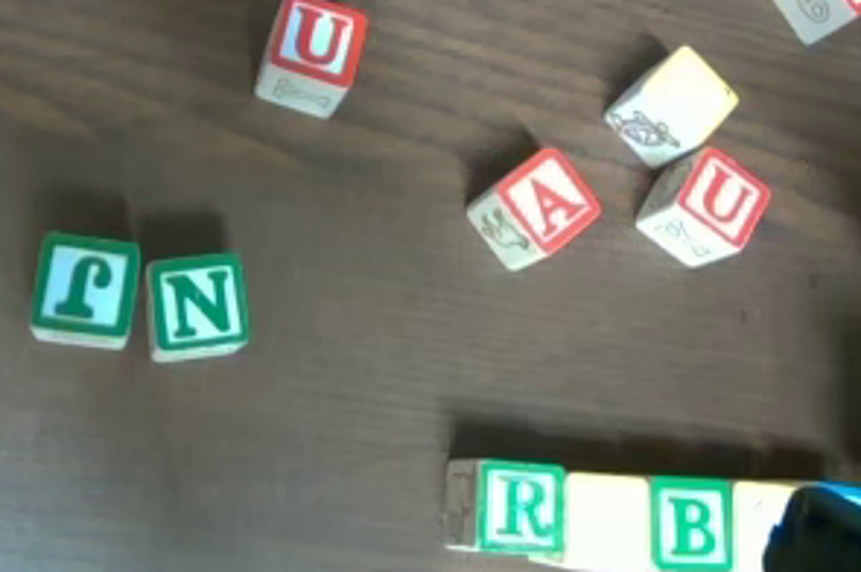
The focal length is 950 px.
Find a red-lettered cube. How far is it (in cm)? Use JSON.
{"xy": [538, 208], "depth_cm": 33.0}
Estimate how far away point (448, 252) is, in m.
0.352
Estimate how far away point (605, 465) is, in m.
0.343
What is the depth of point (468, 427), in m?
0.337
